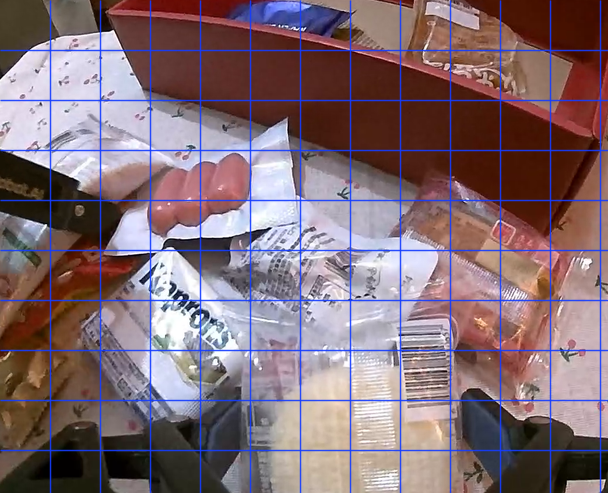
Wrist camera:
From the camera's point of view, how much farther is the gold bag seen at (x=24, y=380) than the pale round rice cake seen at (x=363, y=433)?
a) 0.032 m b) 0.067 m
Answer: b
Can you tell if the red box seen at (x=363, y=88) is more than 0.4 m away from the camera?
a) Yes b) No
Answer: b
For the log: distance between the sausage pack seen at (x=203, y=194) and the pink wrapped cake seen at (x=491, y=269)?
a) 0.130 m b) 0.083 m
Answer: a
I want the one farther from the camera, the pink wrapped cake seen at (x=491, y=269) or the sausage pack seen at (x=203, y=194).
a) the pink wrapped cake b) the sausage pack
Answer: b
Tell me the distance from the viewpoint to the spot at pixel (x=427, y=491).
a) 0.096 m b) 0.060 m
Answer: a
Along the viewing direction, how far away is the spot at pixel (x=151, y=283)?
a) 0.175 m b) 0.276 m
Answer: a
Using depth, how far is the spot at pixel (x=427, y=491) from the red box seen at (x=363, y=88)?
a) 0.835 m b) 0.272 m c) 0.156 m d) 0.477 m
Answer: c
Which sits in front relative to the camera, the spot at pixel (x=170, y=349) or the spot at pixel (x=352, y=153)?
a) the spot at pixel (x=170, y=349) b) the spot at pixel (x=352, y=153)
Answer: a
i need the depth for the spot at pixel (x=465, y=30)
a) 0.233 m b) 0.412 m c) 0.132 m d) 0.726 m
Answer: a
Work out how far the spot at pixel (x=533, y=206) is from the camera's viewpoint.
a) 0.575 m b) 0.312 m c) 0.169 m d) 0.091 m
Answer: c
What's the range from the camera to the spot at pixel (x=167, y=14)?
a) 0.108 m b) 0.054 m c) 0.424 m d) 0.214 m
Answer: d
